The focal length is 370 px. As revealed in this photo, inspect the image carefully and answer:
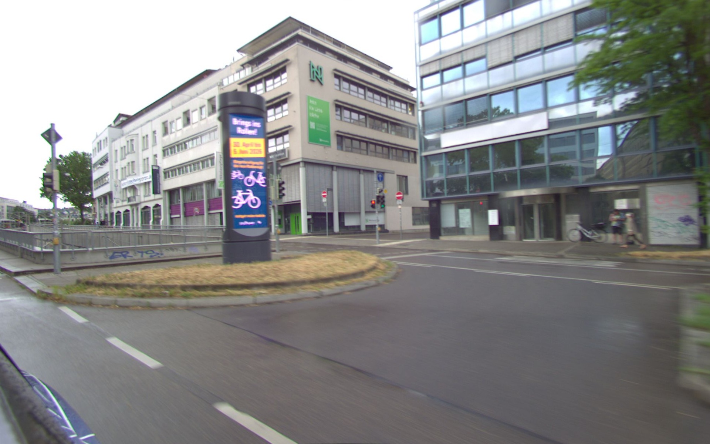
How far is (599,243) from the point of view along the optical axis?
63.1 feet

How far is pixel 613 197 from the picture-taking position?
757 inches

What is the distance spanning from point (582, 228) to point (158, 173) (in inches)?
2051

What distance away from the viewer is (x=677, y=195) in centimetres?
1751

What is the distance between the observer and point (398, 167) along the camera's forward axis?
147ft

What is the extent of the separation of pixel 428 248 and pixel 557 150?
1193 cm

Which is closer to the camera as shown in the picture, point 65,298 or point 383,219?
point 65,298

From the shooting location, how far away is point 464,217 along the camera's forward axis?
80.5 ft

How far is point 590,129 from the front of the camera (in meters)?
20.2

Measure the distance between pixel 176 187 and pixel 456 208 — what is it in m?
39.5

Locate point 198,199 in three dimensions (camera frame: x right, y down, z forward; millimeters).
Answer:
(-19821, -2697, 48306)

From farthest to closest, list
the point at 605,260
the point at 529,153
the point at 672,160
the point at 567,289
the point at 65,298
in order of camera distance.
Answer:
the point at 529,153 → the point at 672,160 → the point at 605,260 → the point at 567,289 → the point at 65,298

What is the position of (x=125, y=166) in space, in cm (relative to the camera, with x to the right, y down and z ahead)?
(-3761, -879, 6193)

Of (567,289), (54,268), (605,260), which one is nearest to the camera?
(567,289)

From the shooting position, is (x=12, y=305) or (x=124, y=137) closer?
(x=12, y=305)

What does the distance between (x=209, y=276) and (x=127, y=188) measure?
63.5m

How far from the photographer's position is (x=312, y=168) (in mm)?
34768

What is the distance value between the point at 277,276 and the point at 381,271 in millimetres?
3157

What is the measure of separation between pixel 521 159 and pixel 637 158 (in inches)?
339

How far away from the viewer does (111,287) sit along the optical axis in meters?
7.53

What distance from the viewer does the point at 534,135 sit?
21.0m

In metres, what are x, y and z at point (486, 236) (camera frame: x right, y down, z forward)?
(8.68, 1.00, 23.47)
